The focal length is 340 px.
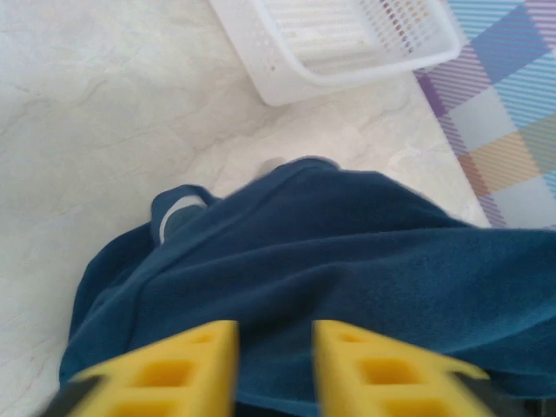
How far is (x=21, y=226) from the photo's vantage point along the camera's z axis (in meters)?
0.26

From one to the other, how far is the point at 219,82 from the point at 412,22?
1.123 ft

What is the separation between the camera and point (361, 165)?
1.542 feet

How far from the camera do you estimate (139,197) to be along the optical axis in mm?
311

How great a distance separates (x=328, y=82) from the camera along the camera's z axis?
0.33 metres

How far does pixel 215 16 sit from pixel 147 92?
0.508 ft

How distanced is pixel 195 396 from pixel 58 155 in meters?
0.30

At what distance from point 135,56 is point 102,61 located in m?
0.03

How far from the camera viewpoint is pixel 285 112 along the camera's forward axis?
0.43 m

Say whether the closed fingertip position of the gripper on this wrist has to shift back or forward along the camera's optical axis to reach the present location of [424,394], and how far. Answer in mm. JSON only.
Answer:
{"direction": "back", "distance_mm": 35}

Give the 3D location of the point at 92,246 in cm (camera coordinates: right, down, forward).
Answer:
(-14.9, 3.0, 28.0)

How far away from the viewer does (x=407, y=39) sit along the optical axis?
0.54m

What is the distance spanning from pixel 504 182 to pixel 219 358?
2.310ft

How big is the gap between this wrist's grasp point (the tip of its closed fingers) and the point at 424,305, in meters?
0.04

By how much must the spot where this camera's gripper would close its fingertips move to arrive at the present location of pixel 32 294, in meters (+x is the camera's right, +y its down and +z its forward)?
(-0.180, 0.028, 0.158)

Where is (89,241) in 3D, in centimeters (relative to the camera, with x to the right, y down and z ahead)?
(-15.1, 2.6, 28.0)

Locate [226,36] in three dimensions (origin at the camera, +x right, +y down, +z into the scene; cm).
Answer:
(-5.8, -21.6, 42.2)

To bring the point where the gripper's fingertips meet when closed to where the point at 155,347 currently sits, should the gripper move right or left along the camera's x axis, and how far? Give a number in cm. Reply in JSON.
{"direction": "left", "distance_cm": 2.6}

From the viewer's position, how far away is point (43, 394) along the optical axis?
0.24m

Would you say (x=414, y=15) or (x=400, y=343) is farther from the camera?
(x=414, y=15)

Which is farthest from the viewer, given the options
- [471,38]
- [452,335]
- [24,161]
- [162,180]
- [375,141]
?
[471,38]

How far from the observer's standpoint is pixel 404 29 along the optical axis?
21.24 inches

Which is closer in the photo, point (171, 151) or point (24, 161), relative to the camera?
point (24, 161)

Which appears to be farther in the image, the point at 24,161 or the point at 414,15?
the point at 414,15

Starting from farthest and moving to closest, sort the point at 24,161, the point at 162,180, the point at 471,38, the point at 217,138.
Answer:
the point at 471,38 → the point at 217,138 → the point at 162,180 → the point at 24,161

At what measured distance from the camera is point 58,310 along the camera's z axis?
25.6cm

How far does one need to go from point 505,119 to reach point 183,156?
1.844 feet
